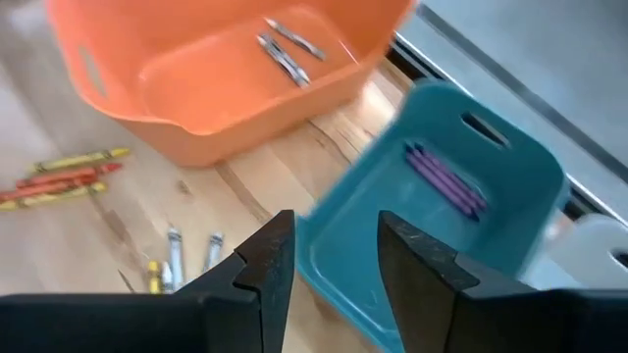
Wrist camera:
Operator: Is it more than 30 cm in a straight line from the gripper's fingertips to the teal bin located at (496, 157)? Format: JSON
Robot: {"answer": false}
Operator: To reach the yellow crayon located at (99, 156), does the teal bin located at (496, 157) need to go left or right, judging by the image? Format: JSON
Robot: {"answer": "left"}
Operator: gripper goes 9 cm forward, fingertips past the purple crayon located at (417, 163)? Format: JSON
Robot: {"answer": false}
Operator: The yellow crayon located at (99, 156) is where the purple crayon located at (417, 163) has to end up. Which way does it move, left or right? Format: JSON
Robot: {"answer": "left"}
